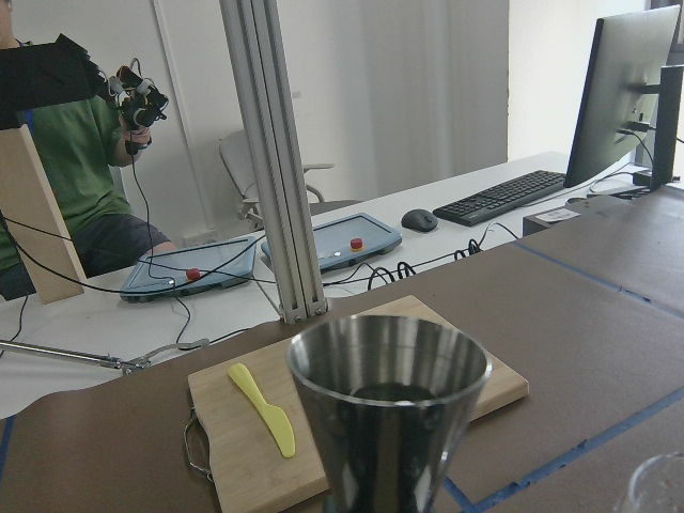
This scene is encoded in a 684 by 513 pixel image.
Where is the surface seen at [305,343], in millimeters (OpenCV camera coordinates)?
(-15, 35, 204)

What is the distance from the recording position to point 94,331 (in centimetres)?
100.8

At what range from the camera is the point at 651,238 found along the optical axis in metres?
0.823

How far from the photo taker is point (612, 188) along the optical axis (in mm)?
1312

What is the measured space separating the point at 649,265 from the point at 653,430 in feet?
1.178

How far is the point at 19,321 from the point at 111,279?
21.6cm

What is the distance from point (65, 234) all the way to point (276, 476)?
3.126 feet

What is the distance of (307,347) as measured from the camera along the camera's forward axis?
0.671ft

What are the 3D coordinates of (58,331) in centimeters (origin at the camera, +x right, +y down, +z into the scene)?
(-59.0, 15.1, 103.0)

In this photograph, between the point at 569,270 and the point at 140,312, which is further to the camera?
the point at 140,312

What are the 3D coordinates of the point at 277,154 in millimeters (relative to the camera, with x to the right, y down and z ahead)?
(-83, -133, 630)

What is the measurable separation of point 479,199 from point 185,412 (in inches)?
40.64

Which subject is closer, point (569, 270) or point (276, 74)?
point (276, 74)

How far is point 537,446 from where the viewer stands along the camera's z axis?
46.9 cm

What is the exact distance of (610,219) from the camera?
36.05 inches

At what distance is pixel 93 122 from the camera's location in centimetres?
149.2

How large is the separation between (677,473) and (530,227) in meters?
0.906

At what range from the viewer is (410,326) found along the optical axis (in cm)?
21.6

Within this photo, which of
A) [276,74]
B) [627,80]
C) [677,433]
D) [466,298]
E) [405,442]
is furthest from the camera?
[627,80]

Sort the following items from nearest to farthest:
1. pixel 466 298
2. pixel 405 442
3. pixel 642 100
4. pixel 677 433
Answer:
pixel 405 442 < pixel 677 433 < pixel 466 298 < pixel 642 100

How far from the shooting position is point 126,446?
545mm

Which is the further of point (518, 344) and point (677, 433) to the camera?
point (518, 344)

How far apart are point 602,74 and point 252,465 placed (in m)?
0.893
